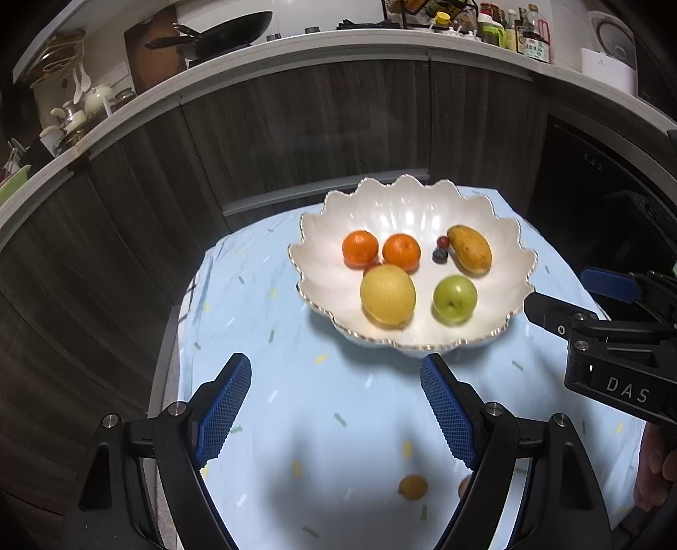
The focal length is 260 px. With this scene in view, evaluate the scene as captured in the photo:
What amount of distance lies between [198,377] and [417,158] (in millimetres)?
669

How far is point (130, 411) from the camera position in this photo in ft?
1.71

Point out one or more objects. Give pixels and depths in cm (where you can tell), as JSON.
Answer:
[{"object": "white scalloped bowl", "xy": [499, 237], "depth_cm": 28.3}, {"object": "small brown fruit", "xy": [413, 487], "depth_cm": 14.9}, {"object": "yellow pear-like fruit", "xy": [387, 295], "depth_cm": 23.8}, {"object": "green apple", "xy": [455, 297], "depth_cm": 23.4}, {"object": "white counter", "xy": [296, 55]}, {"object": "mango", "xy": [470, 255], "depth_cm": 27.7}]

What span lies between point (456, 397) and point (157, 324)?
97.4cm

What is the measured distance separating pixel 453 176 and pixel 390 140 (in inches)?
8.73

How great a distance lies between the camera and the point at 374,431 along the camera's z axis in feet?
0.66

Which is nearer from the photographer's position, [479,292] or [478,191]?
[479,292]

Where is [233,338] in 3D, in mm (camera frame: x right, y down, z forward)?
(-117, 59, 280)

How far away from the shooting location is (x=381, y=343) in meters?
0.20

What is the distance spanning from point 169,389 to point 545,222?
139.4 cm

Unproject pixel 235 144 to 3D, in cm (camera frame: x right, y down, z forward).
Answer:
(-23.4, -33.6, 51.4)

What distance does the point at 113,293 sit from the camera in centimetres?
56.6

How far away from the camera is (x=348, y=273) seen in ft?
1.05

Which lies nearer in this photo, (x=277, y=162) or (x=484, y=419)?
(x=484, y=419)

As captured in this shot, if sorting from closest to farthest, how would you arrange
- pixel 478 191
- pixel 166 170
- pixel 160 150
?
pixel 478 191 → pixel 160 150 → pixel 166 170

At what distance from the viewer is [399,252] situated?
29.1 cm

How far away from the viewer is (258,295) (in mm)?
323

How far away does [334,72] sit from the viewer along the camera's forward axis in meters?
0.42
